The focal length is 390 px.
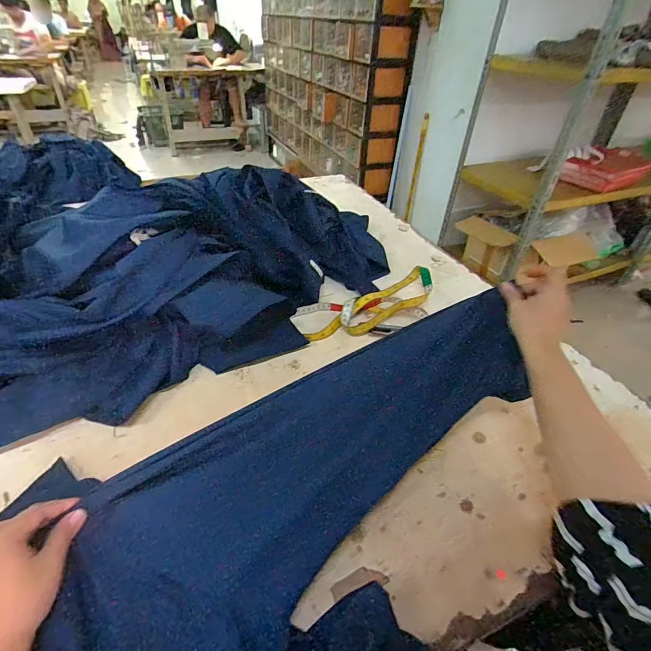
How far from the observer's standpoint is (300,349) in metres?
0.628

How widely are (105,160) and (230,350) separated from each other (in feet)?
3.348

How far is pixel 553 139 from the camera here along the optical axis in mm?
1471

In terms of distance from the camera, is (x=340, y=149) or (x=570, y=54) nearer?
(x=570, y=54)

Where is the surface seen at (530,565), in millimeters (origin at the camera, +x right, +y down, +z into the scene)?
(210, 246, 395)

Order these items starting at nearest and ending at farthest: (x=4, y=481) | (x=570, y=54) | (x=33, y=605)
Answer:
(x=33, y=605) < (x=4, y=481) < (x=570, y=54)

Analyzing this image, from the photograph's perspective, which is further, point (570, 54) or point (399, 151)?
point (399, 151)

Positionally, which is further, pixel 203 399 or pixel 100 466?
pixel 203 399

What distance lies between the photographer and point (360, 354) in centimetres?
47.2

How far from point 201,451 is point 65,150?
1.197m

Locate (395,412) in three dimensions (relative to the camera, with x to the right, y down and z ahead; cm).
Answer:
(8.7, 10.7, 47.8)

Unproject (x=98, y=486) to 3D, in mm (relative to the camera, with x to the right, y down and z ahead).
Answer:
(-227, 161, 385)

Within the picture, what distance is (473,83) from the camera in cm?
165.4

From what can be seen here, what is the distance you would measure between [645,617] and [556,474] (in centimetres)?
20.1

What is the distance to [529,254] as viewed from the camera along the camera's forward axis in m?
1.608

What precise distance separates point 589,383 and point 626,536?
1.095 feet

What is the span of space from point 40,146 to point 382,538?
4.613ft

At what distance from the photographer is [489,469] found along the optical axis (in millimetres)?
478

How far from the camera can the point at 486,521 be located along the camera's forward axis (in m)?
0.428

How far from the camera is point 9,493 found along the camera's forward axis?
1.429 feet

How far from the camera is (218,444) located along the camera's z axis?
0.425 m

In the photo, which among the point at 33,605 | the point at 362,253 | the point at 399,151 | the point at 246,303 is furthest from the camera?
the point at 399,151

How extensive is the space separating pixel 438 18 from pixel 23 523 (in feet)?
7.354
